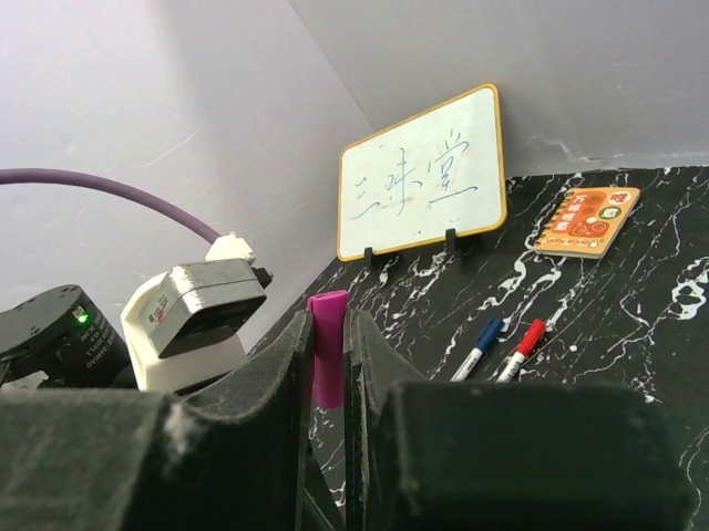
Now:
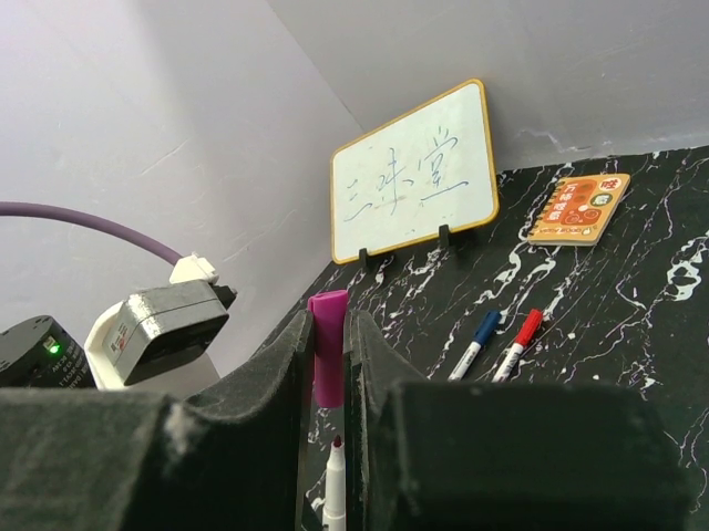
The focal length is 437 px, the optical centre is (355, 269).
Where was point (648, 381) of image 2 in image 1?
[648, 398]
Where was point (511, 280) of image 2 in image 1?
[515, 288]
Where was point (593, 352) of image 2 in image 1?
[594, 366]
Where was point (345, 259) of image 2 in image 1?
[349, 257]
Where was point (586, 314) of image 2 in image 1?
[589, 327]
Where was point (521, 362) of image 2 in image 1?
[521, 371]
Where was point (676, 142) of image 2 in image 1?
[688, 158]
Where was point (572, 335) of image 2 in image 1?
[573, 348]
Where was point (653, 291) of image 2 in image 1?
[656, 308]
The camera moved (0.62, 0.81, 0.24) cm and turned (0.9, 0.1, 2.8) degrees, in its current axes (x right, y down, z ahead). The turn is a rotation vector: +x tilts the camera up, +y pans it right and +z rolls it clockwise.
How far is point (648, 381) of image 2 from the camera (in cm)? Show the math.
Same point in image 1: (648, 398)
Lens distortion: small
Without the rotation = (648, 398) rotated by (-0.9, -0.1, -2.8) degrees = (654, 391)
Shift in y = 391 − 381 = 10 px
Pixels from centre = 391 − 269 = 122 px
Depth = (focal length × move down − pixels from centre × move ahead) ÷ shift = (437 × 0.81 − 122 × 0.24) ÷ 10 = (353.97 − 29.28) ÷ 10 = 324.69 ÷ 10 = 32.5 cm
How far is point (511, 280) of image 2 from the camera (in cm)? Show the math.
Same point in image 1: (515, 288)
Lens distortion: small
Without the rotation = (515, 288) rotated by (-0.9, -0.1, -2.8) degrees = (515, 287)
Shift in y = 287 − 280 = 7 px, too small to triangulate
Estimated depth ≈ 48.2 cm
